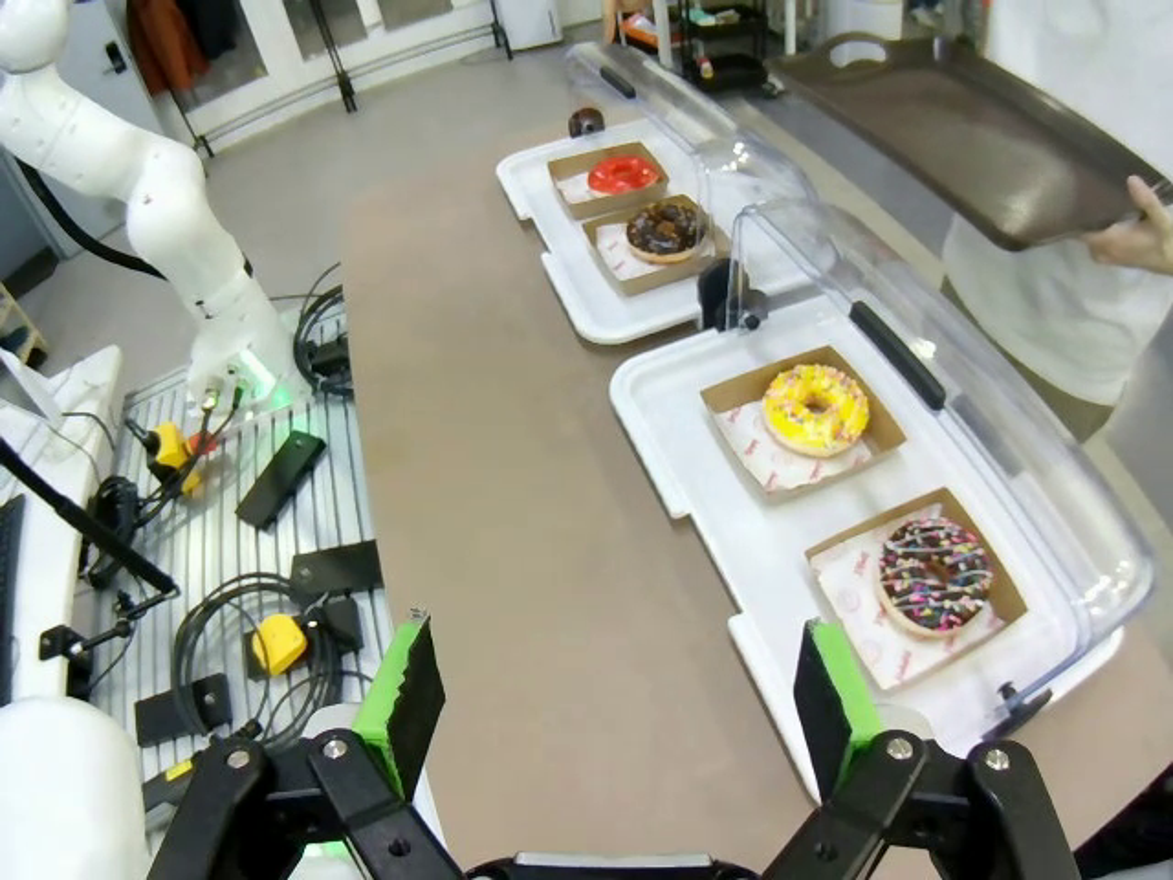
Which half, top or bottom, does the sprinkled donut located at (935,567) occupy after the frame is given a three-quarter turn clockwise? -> top
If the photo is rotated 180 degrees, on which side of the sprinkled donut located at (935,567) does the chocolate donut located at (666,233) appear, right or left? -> right
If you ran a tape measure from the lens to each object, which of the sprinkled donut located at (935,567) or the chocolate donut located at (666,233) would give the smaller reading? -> the sprinkled donut
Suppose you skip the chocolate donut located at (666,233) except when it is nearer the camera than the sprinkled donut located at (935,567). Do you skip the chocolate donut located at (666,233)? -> yes
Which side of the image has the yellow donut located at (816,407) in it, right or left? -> right
